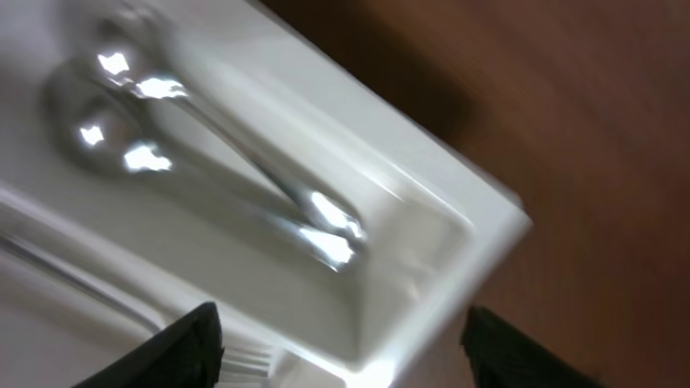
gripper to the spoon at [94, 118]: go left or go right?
Left.

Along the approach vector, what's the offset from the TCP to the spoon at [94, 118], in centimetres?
10.9 centimetres.

